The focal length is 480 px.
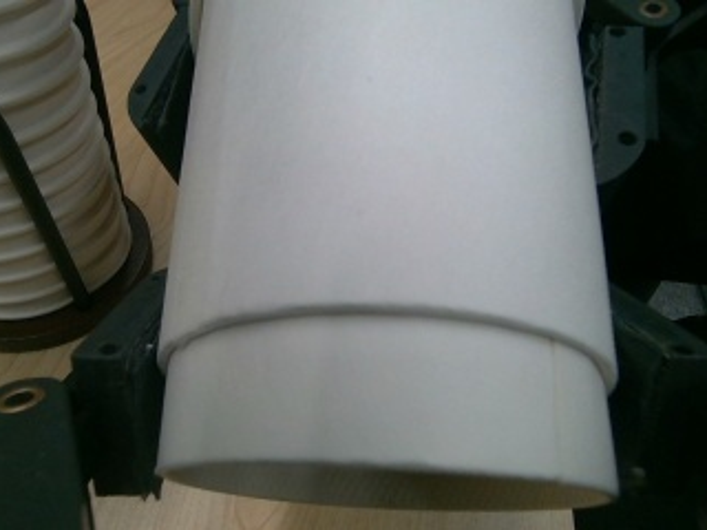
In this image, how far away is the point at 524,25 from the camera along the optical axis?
0.071m

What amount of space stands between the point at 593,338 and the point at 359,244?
0.034 metres

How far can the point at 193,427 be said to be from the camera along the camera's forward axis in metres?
0.060

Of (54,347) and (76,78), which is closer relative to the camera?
(76,78)

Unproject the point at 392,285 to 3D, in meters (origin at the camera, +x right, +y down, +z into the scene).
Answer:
(0.004, 0.002, 0.057)

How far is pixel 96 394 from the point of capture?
0.068 meters

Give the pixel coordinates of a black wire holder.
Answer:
(14, 166)

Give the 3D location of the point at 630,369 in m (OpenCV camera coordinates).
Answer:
(0.042, 0.016, 0.076)

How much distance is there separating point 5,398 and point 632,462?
0.091m

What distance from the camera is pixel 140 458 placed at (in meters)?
0.071

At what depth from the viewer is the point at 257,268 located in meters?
0.060

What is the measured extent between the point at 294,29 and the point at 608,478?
7.3 cm

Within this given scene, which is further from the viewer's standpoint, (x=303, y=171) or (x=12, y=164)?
(x=12, y=164)

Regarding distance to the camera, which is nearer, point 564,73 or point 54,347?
point 564,73

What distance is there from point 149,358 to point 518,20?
7.4 centimetres

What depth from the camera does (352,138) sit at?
0.203 ft

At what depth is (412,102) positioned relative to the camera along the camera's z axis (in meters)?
0.063

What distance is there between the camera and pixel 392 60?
0.064 m
